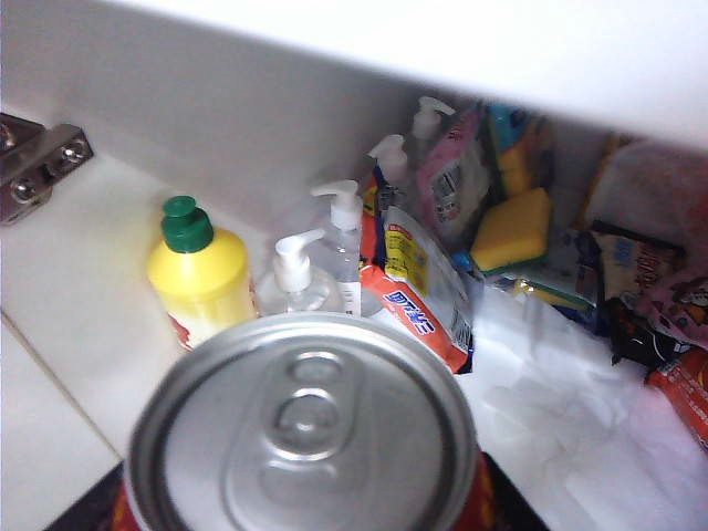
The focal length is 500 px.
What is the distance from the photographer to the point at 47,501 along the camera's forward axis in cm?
32.0

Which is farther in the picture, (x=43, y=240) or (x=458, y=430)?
(x=43, y=240)

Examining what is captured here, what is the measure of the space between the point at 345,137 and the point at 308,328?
42.2cm

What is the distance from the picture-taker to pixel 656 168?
0.528 m

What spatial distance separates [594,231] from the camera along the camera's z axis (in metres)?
0.565

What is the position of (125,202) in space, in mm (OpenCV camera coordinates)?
(-135, -35, 291)

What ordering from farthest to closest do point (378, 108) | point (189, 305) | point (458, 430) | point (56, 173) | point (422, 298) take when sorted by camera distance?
point (378, 108)
point (422, 298)
point (189, 305)
point (56, 173)
point (458, 430)

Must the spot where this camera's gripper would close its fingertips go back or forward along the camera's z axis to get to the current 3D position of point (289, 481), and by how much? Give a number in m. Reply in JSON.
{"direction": "back", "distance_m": 0.020}

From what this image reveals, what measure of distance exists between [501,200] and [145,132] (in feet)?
1.372

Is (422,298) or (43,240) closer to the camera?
(43,240)

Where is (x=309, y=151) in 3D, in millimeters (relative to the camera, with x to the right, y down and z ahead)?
(-45, -100, 447)

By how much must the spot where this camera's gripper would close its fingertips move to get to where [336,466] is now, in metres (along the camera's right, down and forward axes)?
(0.005, -0.006, -0.018)

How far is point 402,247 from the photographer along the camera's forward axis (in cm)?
42.4

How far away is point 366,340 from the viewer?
9.8cm

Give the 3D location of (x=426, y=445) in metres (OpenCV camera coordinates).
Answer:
(0.011, 0.030, 0.082)

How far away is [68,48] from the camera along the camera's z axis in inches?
9.14

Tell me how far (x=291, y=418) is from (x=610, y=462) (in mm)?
391

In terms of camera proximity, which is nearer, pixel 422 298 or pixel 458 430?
pixel 458 430

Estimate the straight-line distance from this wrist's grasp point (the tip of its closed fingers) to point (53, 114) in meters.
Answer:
0.223

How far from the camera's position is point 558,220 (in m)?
0.601

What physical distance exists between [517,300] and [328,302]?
0.203 meters

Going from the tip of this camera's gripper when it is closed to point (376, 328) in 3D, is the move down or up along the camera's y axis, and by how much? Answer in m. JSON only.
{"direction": "up", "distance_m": 0.025}

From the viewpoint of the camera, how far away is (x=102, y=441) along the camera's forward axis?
13.54 inches

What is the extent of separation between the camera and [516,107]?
1.740ft

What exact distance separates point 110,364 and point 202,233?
10.9cm

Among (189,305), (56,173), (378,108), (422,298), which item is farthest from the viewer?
(378,108)

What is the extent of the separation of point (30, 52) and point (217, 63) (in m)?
0.117
